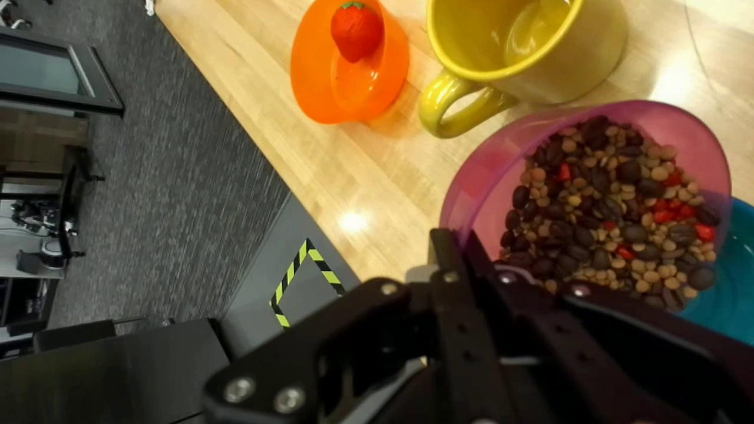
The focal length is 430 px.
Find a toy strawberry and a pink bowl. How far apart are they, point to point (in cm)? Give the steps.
Toy strawberry: at (356, 32), depth: about 37.2 cm
Pink bowl: at (665, 126), depth: about 17.3 cm
Difference in the image plane: about 18.0 cm
Depth difference = 37.2 - 17.3 = 19.9 cm
Straight-line distance = sqrt(difference in the image plane^2 + depth difference^2) = sqrt(18.0^2 + 19.9^2) = 26.8 cm
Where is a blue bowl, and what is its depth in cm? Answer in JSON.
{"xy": [736, 282], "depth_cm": 23.1}
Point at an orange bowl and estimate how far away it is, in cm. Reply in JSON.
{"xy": [330, 77], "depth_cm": 43.5}
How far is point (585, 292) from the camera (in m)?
0.117
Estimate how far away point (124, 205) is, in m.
3.539
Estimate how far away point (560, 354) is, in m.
0.088
